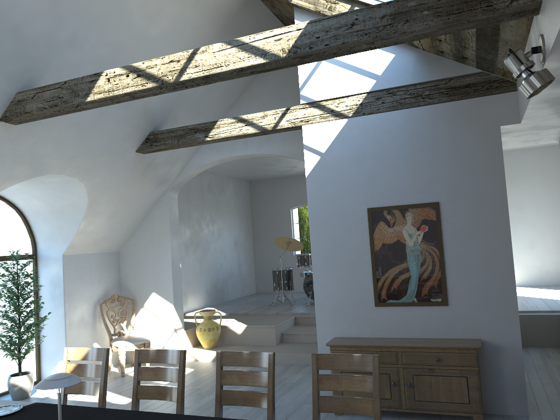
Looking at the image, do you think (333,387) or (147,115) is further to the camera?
(147,115)

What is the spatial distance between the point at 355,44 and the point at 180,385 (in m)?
2.79

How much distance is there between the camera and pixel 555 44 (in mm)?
2684

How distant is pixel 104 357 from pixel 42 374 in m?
3.77

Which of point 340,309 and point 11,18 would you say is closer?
point 11,18

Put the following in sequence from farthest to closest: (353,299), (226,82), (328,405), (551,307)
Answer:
(551,307)
(226,82)
(353,299)
(328,405)

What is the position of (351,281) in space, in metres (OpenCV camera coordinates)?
(0.77, 0.78, 5.24)

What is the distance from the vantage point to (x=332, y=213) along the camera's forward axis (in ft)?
17.5

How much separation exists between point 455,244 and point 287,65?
253 centimetres

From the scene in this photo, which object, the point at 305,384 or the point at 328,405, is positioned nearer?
the point at 328,405

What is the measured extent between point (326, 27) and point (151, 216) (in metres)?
5.21

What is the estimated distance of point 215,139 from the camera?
599cm

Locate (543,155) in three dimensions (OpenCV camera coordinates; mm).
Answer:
(5603, -1155, 10299)

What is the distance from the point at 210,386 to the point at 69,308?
2.41 m

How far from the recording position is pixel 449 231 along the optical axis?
192 inches

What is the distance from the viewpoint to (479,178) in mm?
4793

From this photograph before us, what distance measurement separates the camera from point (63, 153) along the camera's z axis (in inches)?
216

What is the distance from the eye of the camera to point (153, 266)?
25.4 feet

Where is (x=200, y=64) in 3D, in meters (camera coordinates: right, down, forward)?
(-0.61, -1.13, 3.76)

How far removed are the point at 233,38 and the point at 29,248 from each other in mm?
4187

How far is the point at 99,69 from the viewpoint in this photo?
4.99 m

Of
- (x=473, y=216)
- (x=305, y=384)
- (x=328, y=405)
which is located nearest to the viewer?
(x=328, y=405)

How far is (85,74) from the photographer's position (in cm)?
492
